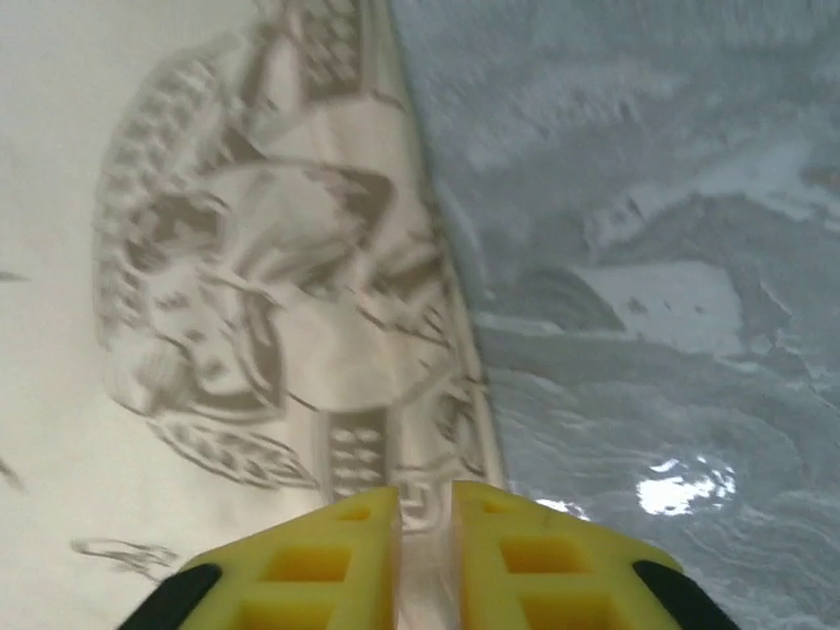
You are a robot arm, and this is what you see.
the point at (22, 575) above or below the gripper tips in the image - below
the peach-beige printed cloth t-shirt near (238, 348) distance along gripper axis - 4.3 centimeters
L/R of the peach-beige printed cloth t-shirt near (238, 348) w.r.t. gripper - left
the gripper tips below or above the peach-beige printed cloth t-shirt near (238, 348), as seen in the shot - below
